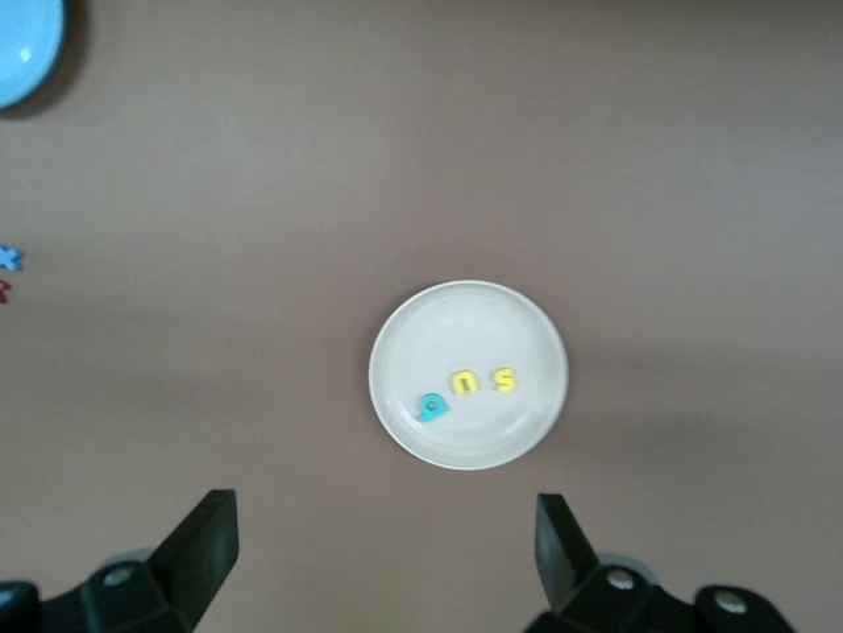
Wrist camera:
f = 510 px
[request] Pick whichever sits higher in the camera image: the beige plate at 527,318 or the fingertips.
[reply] the beige plate at 527,318
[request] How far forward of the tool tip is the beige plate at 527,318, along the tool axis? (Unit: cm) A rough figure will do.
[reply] 36 cm
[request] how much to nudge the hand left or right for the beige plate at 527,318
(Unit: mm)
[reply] right by 118 mm
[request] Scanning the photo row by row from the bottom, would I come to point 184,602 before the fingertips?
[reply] yes
